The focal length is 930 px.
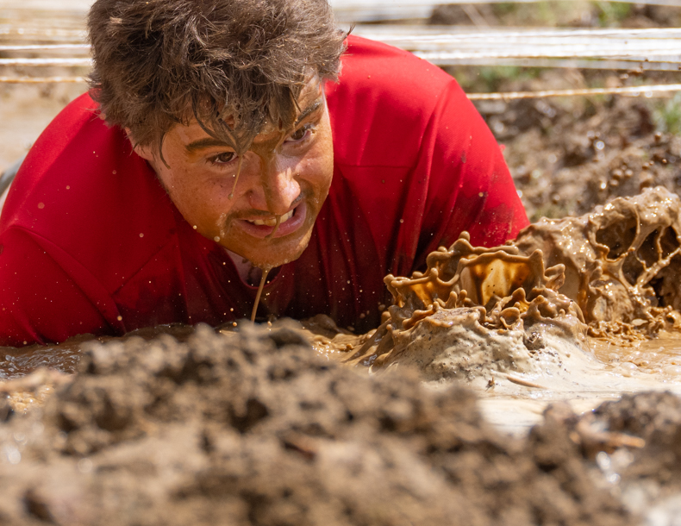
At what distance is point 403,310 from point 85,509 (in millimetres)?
1410

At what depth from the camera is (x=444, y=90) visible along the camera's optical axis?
2.47m

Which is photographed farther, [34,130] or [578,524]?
[34,130]

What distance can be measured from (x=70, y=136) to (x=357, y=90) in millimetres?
764

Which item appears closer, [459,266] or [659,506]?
[659,506]

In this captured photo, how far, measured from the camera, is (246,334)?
43.9 inches

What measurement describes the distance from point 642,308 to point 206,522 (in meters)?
1.86

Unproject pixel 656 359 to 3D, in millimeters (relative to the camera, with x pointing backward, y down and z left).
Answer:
(-2077, 210, -691)

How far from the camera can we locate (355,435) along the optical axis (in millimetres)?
934

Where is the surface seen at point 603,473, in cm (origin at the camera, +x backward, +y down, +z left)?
(-107, 24, -30)

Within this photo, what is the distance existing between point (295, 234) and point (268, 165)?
0.80ft

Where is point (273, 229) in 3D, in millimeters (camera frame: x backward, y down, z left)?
(-2199, -79, 159)

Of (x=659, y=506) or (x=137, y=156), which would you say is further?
(x=137, y=156)

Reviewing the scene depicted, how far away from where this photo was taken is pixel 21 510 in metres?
0.82

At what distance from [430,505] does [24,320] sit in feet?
5.81

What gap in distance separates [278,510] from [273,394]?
0.65 ft

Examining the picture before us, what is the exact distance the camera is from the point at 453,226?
8.15 ft

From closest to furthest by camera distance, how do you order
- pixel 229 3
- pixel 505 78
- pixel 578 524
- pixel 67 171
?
pixel 578 524
pixel 229 3
pixel 67 171
pixel 505 78

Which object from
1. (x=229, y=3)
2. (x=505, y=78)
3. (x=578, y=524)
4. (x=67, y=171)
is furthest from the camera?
(x=505, y=78)

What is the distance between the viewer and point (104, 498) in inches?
33.2

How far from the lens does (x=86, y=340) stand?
2.41 meters

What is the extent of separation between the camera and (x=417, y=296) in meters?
2.21

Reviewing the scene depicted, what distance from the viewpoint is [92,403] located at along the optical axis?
102cm
